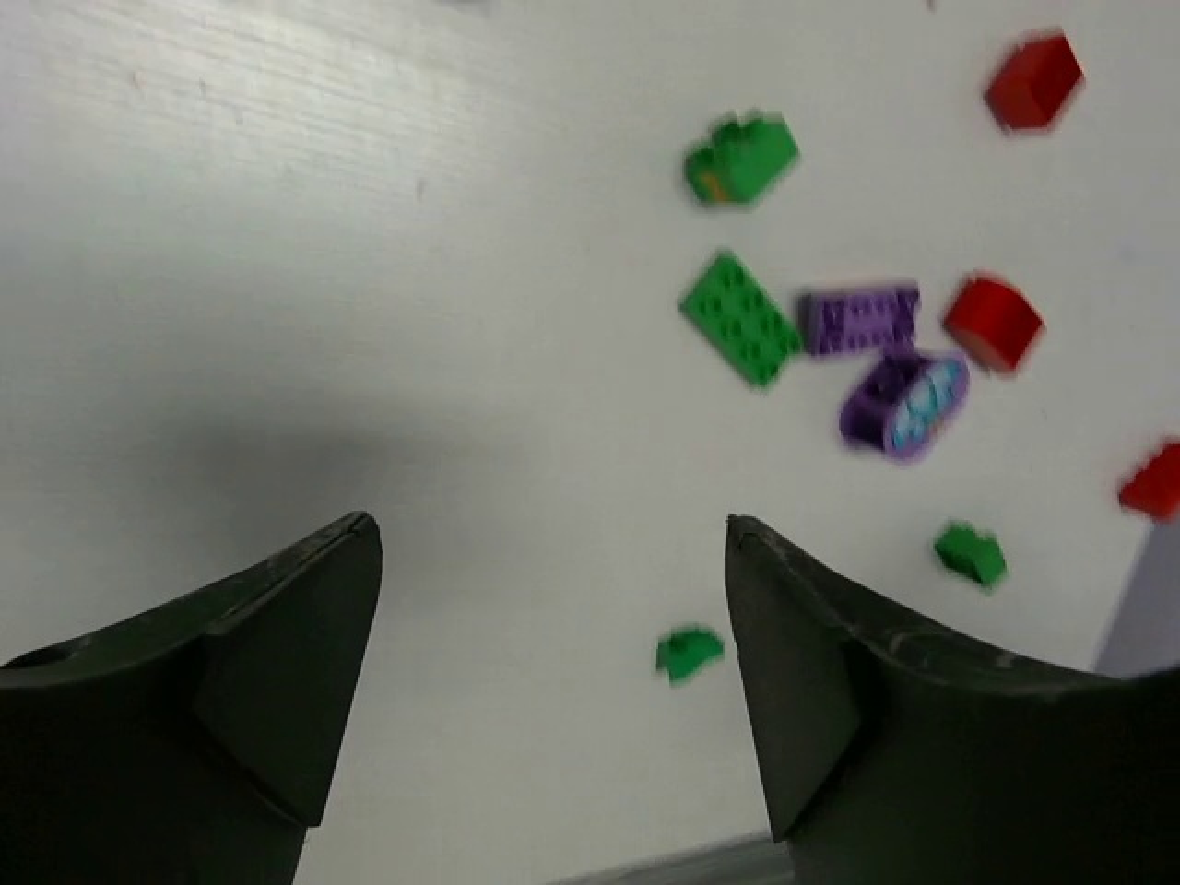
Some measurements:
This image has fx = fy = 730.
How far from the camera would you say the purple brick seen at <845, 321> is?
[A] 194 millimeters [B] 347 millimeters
B
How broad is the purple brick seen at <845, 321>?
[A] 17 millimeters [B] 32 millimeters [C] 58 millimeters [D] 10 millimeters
B
